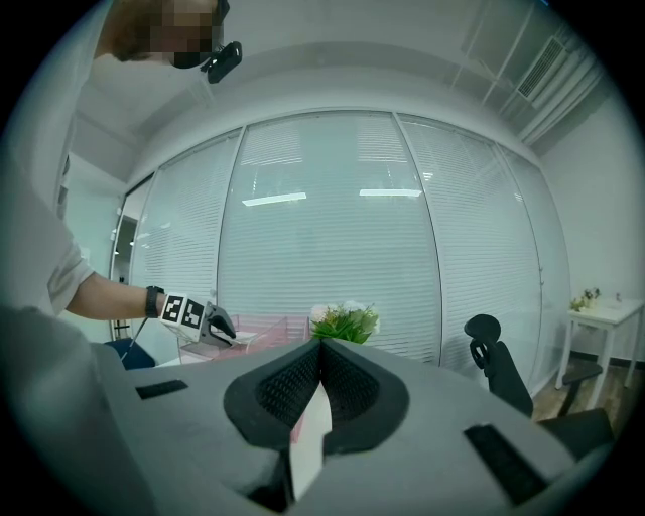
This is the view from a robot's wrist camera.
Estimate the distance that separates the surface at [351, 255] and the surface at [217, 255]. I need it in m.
0.681
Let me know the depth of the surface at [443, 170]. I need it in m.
0.729
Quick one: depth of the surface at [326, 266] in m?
0.668
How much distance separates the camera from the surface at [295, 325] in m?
0.600
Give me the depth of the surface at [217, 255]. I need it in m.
0.704
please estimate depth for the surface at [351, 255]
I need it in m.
0.670
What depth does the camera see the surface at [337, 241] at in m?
0.685
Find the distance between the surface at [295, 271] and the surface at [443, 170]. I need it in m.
1.074
